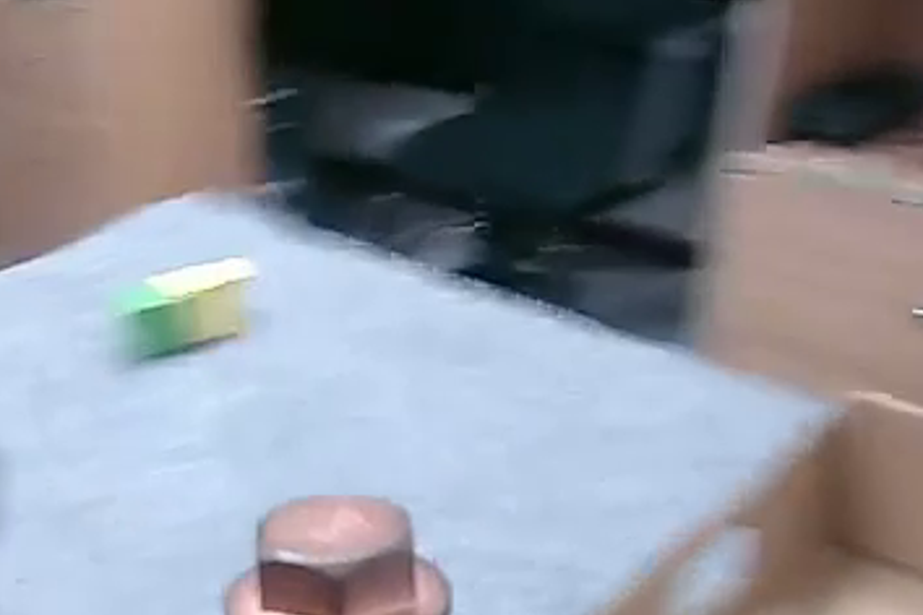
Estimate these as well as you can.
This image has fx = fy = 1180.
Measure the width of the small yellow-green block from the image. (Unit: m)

That'd be about 0.039 m.

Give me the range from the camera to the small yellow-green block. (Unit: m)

Its depth is about 0.607 m.

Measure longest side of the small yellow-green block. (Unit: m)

Approximately 0.065 m.

